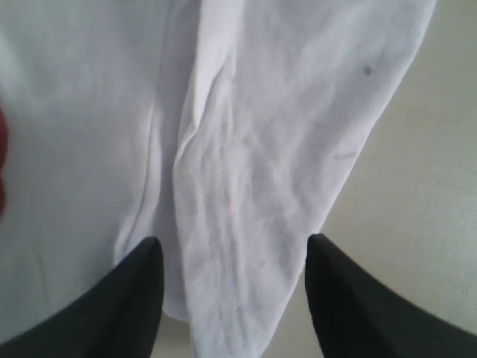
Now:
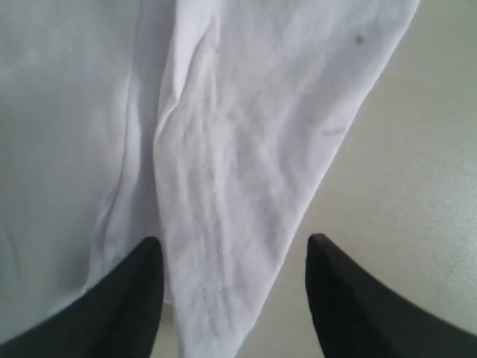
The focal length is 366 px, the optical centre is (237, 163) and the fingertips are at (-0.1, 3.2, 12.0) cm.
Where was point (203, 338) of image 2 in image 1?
[219, 356]
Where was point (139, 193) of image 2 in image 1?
[159, 214]
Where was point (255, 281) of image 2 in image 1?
[269, 302]
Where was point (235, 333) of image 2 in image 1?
[249, 352]
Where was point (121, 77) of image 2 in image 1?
[145, 107]
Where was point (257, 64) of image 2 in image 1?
[271, 93]
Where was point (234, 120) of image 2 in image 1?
[249, 145]
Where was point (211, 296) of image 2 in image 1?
[226, 315]
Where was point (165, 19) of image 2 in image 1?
[186, 55]
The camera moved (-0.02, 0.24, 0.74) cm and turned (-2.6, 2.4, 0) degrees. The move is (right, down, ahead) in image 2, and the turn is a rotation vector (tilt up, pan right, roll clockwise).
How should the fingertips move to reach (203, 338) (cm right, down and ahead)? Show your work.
Match in image 1: (219, 356)
Lens distortion: small
Corrected for the turn = (219, 356) rotated by (2.6, -2.4, 0) degrees = (204, 336)
Parallax in y = 336 − 338 = -2 px, too small to triangulate
Depth ≈ 15.1 cm
Right of the camera = (x − centre x) × depth / focal length = (203 − 237) × 15.1 / 366 = -1.4 cm
Down from the camera = (y − centre y) × depth / focal length = (338 − 163) × 15.1 / 366 = 7.2 cm
From the fingertips = (right, down, depth) − fingertips = (-1.4, 7.2, 15.1) − (-0.1, 3.2, 12.0) = (-1.3, 4.0, 3.1) cm
Between the fingers? no
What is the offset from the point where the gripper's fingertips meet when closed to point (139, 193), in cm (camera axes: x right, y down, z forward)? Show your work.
Match in image 1: (159, 214)
Lens distortion: small
Corrected for the turn = (159, 214) rotated by (2.6, -2.4, 0) degrees = (143, 198)
Parallax in y = 198 − 193 = 5 px, too small to triangulate
Depth ≈ 13.2 cm
Right of the camera = (x − centre x) × depth / focal length = (139 − 237) × 13.2 / 366 = -3.5 cm
Down from the camera = (y − centre y) × depth / focal length = (193 − 163) × 13.2 / 366 = 1.1 cm
From the fingertips = (right, down, depth) − fingertips = (-3.5, 1.1, 13.2) − (-0.1, 3.2, 12.0) = (-3.4, -2.1, 1.2) cm
Between the fingers? no
